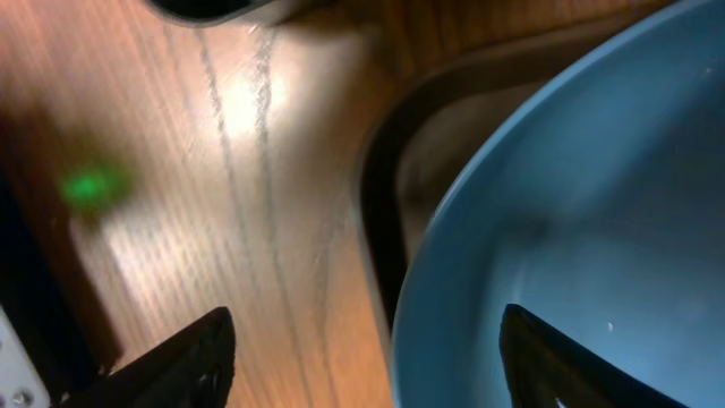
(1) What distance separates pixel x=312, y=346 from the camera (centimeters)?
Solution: 16.7
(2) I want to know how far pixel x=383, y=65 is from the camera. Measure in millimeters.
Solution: 130
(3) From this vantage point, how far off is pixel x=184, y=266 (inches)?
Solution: 6.7
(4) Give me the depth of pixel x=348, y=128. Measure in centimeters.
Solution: 13.8
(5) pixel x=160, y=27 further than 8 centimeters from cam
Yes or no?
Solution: yes
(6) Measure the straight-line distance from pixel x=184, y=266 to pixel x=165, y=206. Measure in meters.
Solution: 0.029
